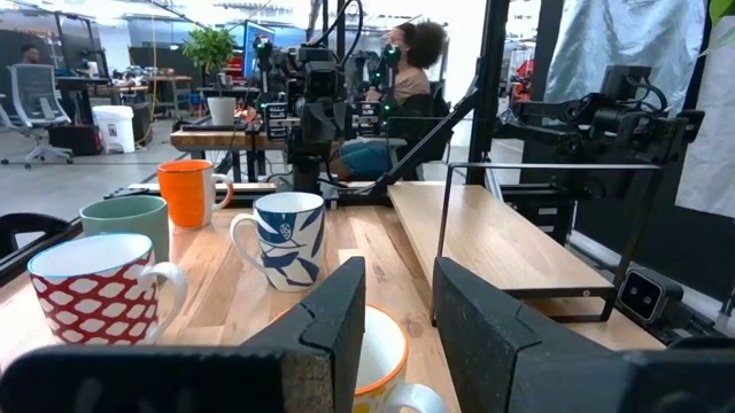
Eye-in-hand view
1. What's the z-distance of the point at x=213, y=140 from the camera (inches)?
Approximately 66.6 inches
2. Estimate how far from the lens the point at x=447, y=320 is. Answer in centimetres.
Approximately 9.2 centimetres
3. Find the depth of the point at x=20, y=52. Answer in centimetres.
Approximately 449.1 centimetres
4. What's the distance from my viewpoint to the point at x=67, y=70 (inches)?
Approximately 187.2 inches
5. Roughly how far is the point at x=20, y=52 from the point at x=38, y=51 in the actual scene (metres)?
Approximately 0.173 metres
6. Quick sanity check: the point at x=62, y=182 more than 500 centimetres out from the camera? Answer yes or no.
No
